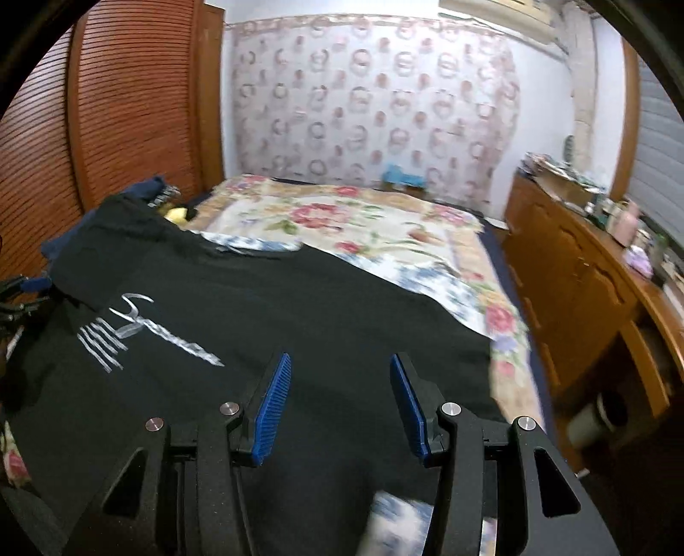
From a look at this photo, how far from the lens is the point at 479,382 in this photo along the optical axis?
0.688 ft

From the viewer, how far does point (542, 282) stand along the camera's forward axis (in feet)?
3.739

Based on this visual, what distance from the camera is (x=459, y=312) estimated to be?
28.8 centimetres

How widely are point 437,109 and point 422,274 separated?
1766mm

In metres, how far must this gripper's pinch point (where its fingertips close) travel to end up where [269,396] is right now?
0.055

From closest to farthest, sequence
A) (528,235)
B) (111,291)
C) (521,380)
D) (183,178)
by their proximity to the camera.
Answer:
1. (111,291)
2. (521,380)
3. (183,178)
4. (528,235)

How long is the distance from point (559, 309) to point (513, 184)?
3.763ft

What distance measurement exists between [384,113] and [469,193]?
861 millimetres

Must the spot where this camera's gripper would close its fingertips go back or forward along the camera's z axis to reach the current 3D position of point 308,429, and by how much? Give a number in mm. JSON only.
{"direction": "forward", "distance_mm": 43}

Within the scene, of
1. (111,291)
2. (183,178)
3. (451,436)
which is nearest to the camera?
(451,436)

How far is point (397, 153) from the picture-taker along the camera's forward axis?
1.725 metres

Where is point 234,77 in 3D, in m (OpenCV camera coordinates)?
(-0.863, -1.765, 1.502)

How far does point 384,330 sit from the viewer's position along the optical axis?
0.246 metres

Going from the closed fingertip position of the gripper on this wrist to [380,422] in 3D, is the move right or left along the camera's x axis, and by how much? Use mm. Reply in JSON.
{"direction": "right", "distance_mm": 29}

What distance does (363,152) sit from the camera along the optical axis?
5.827 ft

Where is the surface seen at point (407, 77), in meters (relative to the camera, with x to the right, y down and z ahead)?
(0.470, -1.495, 1.342)

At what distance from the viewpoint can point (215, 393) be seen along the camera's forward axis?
0.609 feet

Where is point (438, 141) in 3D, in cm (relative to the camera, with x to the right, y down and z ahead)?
(70.4, -108.1, 157.8)

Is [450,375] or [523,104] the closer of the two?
[450,375]

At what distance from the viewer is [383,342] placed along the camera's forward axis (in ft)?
0.781

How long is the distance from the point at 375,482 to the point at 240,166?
2.437 metres

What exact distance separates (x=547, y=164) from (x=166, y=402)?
1797 mm

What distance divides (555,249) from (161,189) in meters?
1.607

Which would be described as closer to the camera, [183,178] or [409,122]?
[183,178]

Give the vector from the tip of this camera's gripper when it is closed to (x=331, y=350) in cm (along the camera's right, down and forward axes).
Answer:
(-0.9, 1.4, 9.9)

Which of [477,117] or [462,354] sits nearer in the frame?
[462,354]

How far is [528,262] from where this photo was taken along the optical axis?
1323 millimetres
